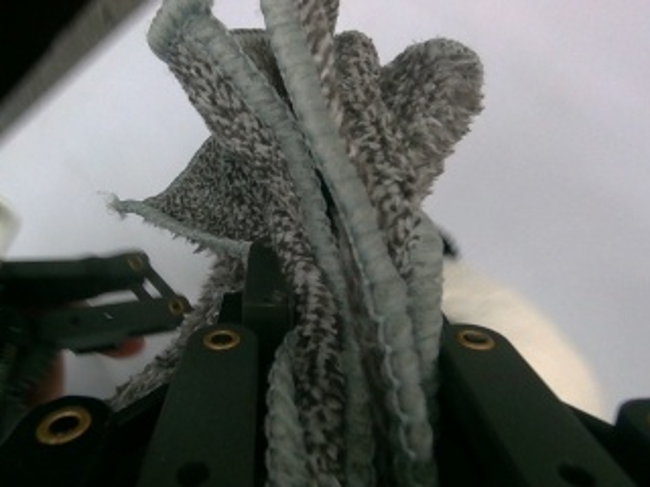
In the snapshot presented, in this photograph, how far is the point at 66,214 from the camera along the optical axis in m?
0.275

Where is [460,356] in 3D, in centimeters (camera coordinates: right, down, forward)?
(2.1, 1.8, 7.3)

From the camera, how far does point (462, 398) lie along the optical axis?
0.066m

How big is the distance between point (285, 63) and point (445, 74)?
1.44 inches

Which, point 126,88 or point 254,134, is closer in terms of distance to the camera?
point 254,134

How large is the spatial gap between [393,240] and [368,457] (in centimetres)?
3.6

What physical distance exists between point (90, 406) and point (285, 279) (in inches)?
1.58

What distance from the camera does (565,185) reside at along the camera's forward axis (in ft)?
0.732

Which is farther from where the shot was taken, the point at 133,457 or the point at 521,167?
the point at 521,167

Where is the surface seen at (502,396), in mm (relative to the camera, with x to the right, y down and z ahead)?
(24, 21, 63)

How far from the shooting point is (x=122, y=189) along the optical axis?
27.1 centimetres

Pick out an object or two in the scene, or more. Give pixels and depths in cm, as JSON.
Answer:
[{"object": "bunched grey towelling cloth", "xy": [334, 203], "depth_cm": 8.3}]

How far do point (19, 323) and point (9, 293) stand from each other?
0.037 feet

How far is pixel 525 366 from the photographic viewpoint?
7.1 cm

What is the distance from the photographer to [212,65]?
0.282ft

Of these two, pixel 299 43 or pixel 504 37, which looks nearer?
pixel 299 43

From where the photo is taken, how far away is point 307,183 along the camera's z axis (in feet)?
0.281

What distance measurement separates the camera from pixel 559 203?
0.222 meters
